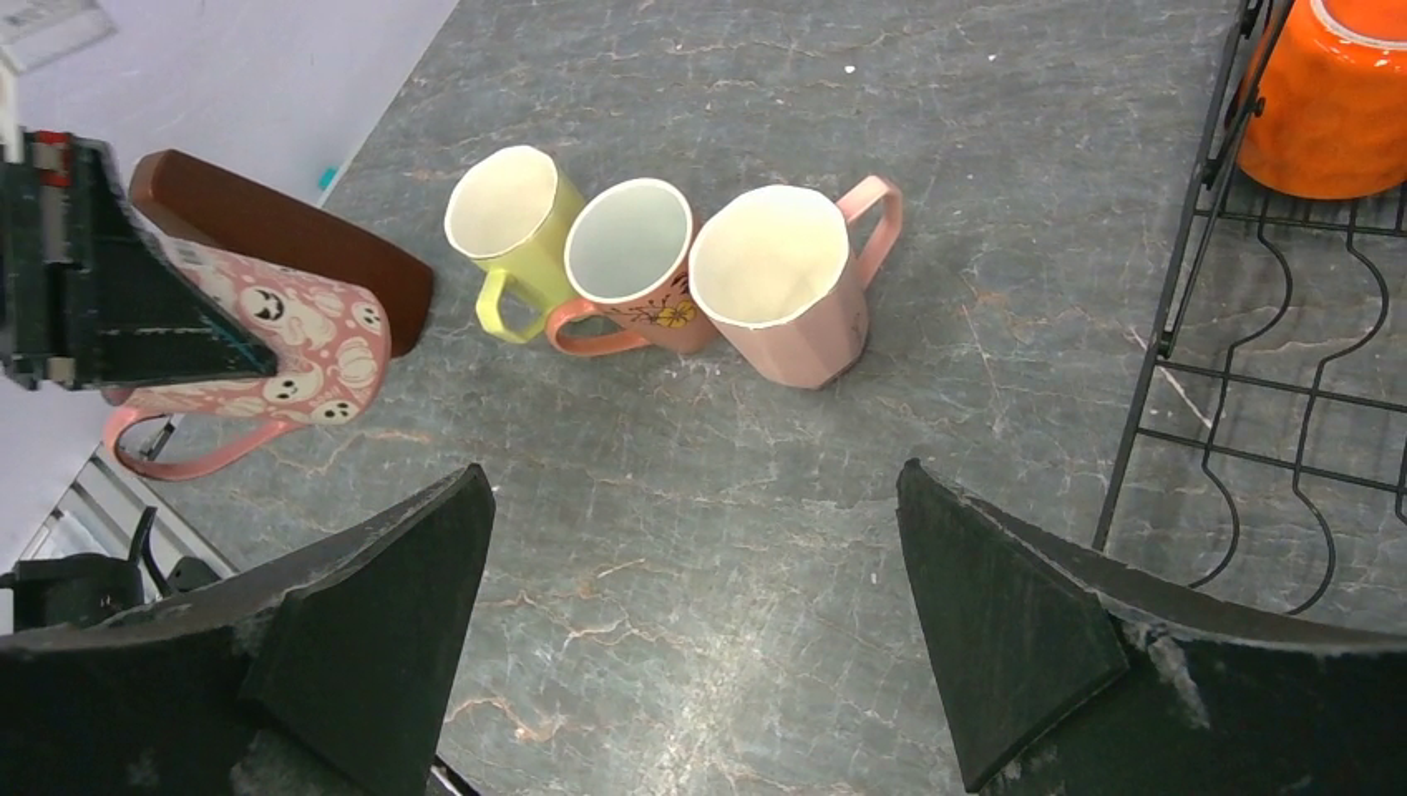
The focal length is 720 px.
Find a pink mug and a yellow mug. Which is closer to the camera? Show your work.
Pink mug: at (778, 274), depth ≈ 39.8 cm
Yellow mug: at (515, 199), depth ≈ 46.5 cm
Depths: 39.8 < 46.5
Answer: pink mug
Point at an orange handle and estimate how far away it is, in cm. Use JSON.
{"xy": [613, 344], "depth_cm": 47.2}
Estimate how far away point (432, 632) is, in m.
0.12
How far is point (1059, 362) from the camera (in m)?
0.40
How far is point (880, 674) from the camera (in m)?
0.38
